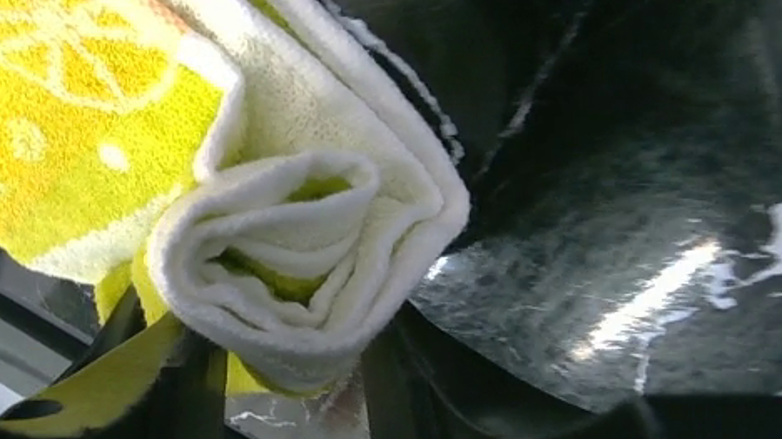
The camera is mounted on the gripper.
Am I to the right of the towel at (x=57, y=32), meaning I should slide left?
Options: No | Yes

Yes

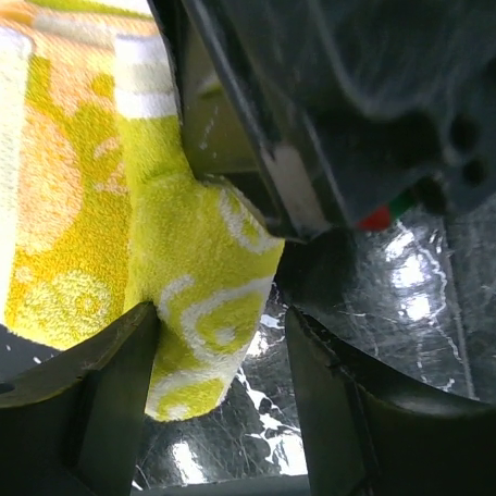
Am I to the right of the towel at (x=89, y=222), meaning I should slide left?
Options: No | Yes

Yes

